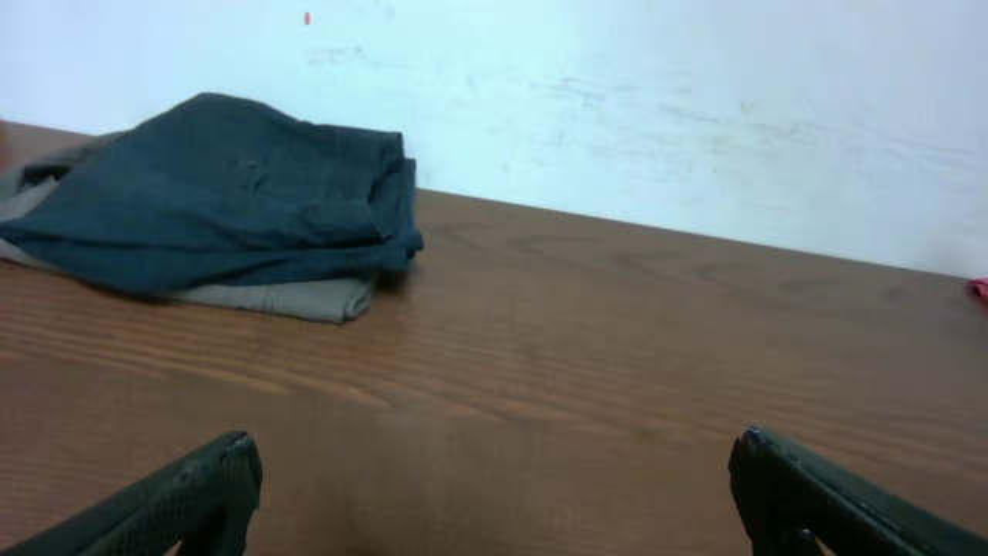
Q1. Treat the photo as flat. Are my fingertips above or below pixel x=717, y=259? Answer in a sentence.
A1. In the photo, the fingertips are below pixel x=717, y=259.

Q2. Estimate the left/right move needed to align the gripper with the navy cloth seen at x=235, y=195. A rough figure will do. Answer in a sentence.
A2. Relative to the jaws, the side-to-side position of the navy cloth is 8 in left.

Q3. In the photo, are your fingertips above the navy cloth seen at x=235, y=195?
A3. No.

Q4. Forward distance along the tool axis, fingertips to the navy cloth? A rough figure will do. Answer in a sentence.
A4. Along the tool axis, the navy cloth sits beyond the tool tip by 12 in.

